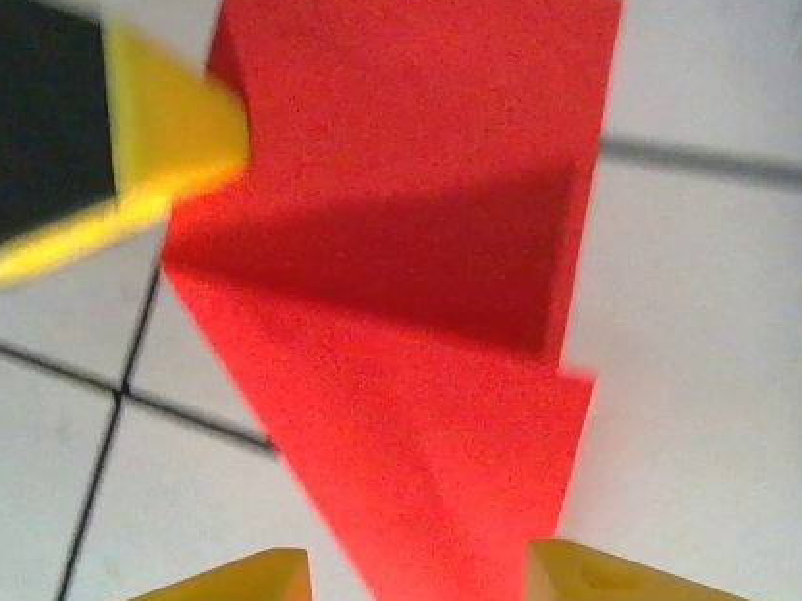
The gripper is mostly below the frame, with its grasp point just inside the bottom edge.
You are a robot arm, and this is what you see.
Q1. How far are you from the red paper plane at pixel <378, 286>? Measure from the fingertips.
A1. The gap is 10.6 centimeters.

